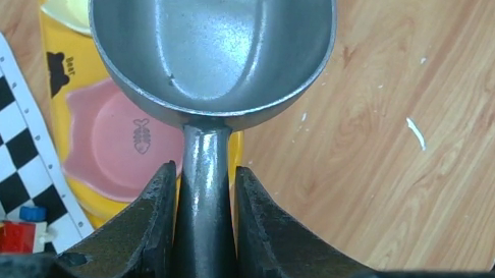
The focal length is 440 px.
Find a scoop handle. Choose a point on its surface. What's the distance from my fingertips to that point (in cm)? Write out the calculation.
Where the fingertips would meet: at (207, 174), depth ≈ 14.9 cm
Scoop handle: at (211, 247), depth ≈ 8.2 cm
Ahead = object depth - fingertip depth = 8.2 - 14.9 = -6.7 cm
Right of the fingertips ≈ 0.1 cm
Down from the fingertips ≈ 0.6 cm
Distance = √(ahead² + right² + down²) = √((-6.7)² + 0.1² + 0.6²) = 6.7 cm
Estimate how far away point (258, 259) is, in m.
0.076
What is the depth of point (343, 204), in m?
0.425
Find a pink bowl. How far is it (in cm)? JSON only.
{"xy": [123, 143], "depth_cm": 46.3}
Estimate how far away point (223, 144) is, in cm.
12.9
